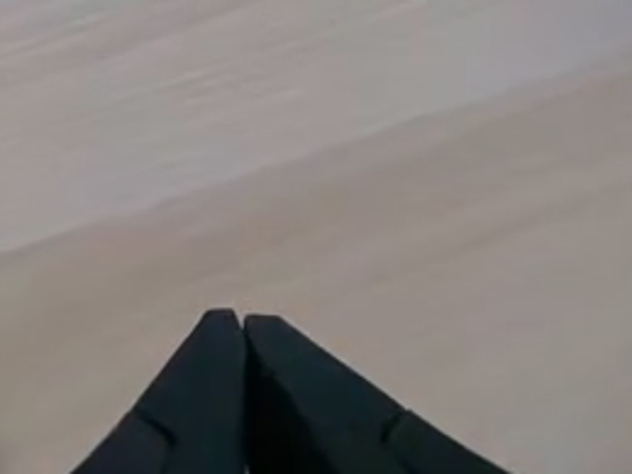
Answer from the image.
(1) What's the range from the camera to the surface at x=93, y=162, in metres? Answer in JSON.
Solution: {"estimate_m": 0.182}
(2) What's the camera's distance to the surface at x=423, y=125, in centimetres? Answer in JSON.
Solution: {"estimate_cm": 20.9}
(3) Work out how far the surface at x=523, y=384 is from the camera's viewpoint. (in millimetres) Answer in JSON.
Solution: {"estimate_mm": 170}
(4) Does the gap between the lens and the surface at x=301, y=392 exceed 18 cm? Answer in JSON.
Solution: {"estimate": false}
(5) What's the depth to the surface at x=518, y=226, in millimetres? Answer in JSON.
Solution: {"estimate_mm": 195}
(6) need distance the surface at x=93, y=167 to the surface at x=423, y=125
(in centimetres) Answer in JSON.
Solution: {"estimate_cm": 8.4}
